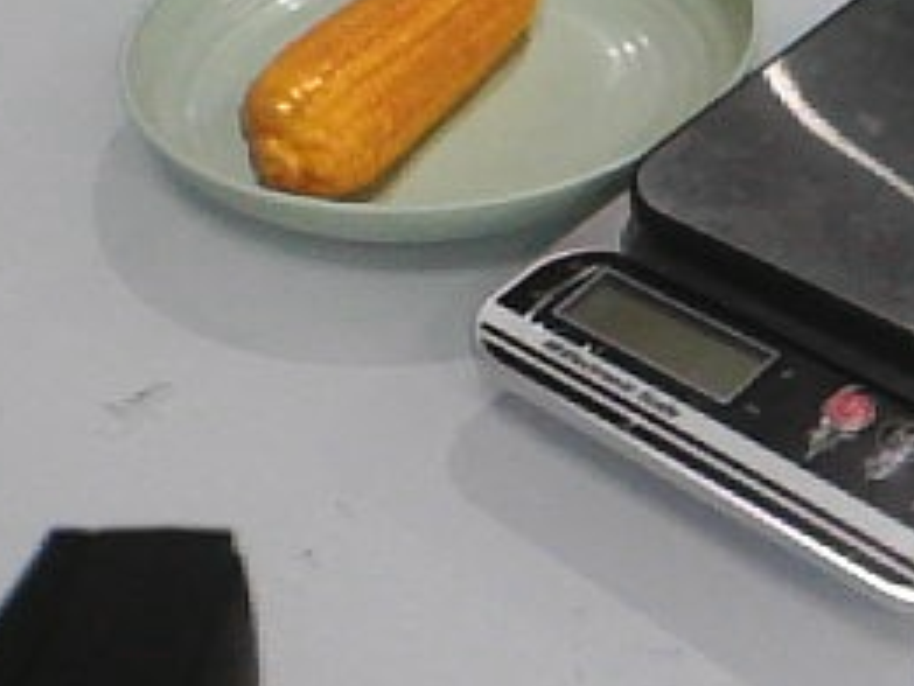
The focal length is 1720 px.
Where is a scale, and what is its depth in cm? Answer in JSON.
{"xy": [901, 288], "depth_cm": 40.7}
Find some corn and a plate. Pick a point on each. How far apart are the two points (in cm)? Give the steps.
Corn: at (372, 78), depth ≈ 49.2 cm
Plate: at (639, 36), depth ≈ 56.6 cm
Offset in the image plane ≈ 8.2 cm
Depth offset = 56.6 - 49.2 = 7.4 cm
Distance = √(offset in the image plane² + depth offset²) = √(8.2² + 7.4²) = 11.0 cm
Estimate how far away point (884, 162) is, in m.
0.446
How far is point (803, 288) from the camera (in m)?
0.412
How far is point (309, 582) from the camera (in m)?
0.395
